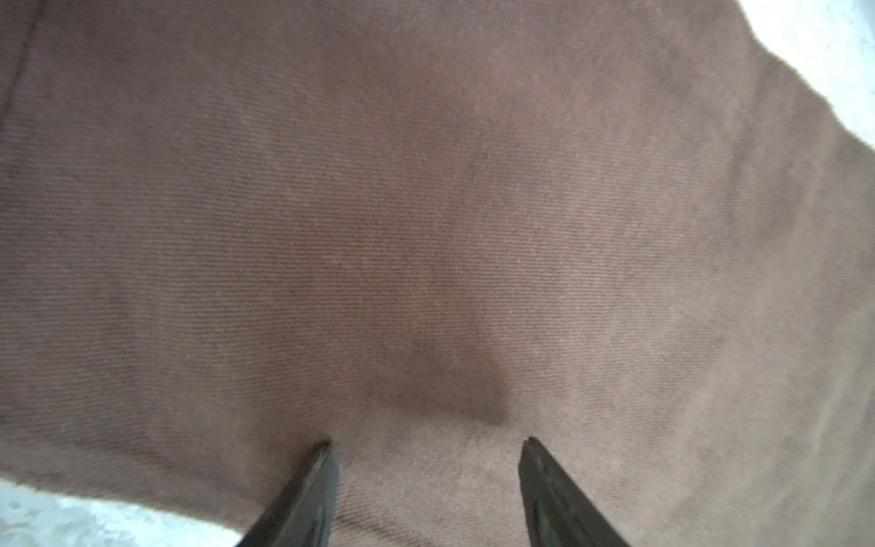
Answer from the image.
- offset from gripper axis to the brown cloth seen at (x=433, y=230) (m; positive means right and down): (0.00, -0.06)
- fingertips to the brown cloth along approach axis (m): 0.03
